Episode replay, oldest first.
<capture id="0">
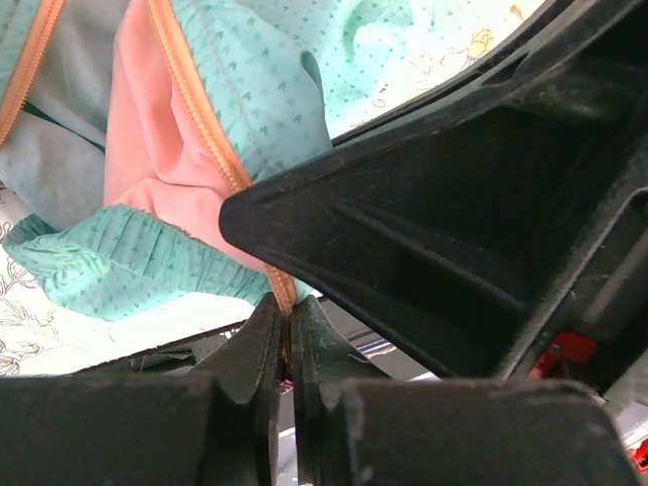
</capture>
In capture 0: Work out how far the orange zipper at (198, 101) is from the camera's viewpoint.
114 mm
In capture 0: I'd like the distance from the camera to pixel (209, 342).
282 mm
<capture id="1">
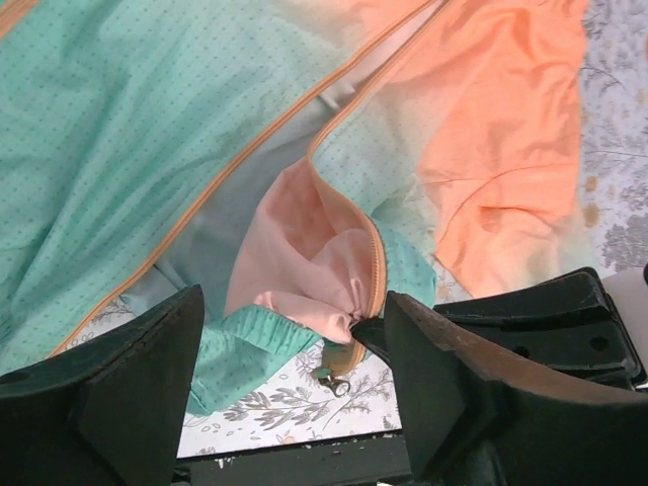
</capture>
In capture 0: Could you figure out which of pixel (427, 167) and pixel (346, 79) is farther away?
pixel (346, 79)
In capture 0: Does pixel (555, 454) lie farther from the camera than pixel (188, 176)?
no
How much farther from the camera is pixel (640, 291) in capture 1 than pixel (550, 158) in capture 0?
136 mm
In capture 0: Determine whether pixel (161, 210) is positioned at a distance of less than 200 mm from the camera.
yes
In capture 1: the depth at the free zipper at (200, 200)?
314 mm
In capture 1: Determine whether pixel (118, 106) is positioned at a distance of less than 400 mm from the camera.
yes
